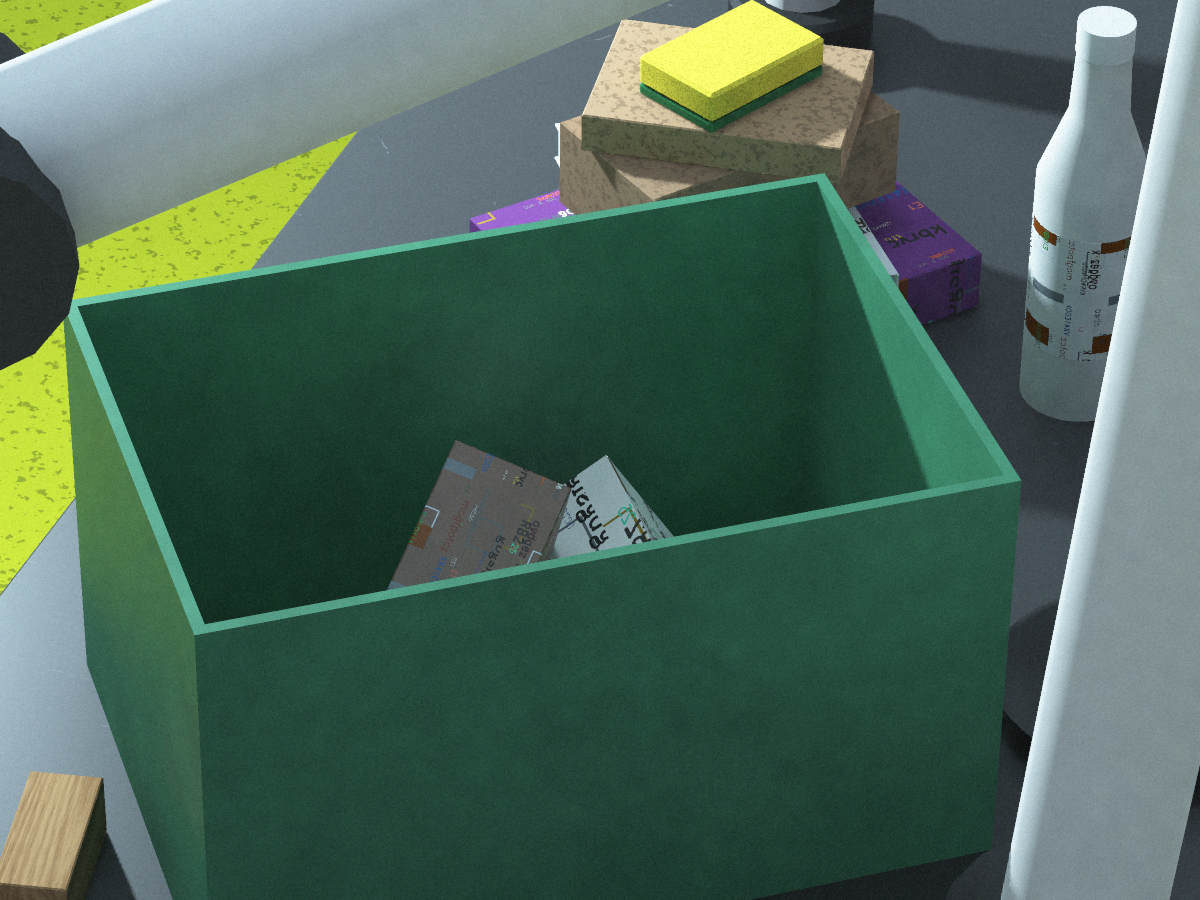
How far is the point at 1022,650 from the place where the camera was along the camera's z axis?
2.367 metres

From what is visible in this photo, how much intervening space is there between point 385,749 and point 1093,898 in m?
0.332

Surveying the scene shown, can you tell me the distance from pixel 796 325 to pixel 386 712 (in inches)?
14.98

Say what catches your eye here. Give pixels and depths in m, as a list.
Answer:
- sponge (731, 65): 2.532 m

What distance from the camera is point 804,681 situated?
2.171 meters

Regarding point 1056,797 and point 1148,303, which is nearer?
point 1148,303

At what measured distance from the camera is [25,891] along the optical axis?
7.203 feet

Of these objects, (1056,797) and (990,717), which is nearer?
(1056,797)

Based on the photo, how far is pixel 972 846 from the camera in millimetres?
2267

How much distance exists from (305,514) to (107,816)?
18.4 centimetres

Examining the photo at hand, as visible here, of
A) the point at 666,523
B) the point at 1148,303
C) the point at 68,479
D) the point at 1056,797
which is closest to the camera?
the point at 1148,303

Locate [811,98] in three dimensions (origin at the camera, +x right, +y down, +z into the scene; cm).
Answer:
(11.3, -18.8, 255.2)

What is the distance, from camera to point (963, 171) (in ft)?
8.991

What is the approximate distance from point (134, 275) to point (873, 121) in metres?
1.709

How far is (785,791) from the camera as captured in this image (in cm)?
220.8

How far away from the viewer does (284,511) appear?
7.710 ft

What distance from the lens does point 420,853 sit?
216.0 centimetres

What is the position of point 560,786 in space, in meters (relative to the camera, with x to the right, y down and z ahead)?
(-0.018, 0.152, 2.163)
